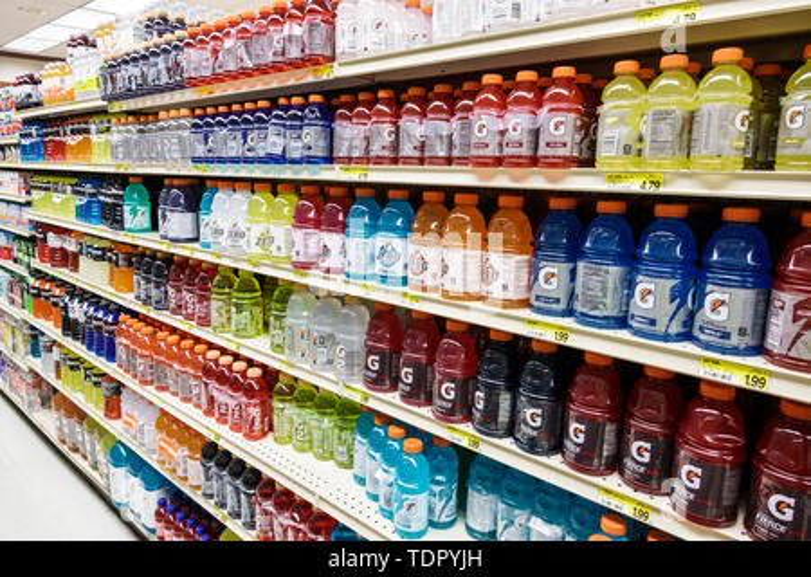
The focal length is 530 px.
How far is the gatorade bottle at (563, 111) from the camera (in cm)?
129.8
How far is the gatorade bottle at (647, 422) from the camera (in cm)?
126.5
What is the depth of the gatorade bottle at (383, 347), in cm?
184.9
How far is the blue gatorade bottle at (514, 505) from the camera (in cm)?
160.6
